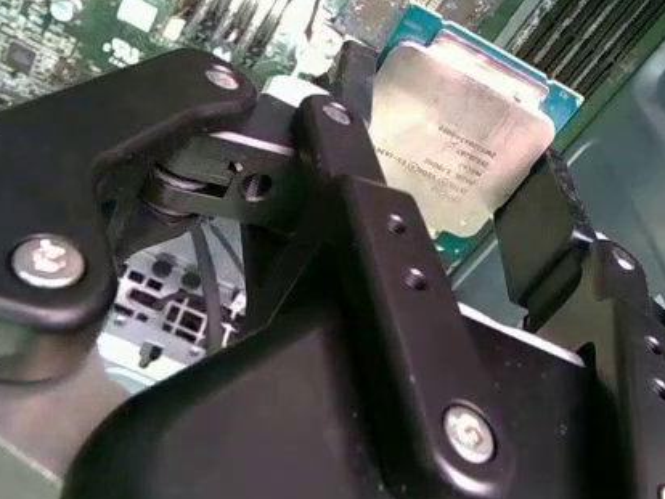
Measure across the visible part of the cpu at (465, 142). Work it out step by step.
Real size ≈ 4.3 cm
Edge pixels: (373, 87), (524, 177)
Apparent size = √((524 − 373)² + (177 − 87)²) = 176 px
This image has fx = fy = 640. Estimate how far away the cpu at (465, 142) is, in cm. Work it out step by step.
Distance = focal length × real size / apparent size = 640 × 4.3 / 176 = 15.6 cm
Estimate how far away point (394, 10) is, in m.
0.251
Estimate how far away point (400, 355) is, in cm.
6.9
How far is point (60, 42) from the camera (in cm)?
26.4
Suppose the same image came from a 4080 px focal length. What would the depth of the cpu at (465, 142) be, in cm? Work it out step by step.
Distance = focal length × real size / apparent size = 4080 × 4.3 / 176 = 99.7 cm
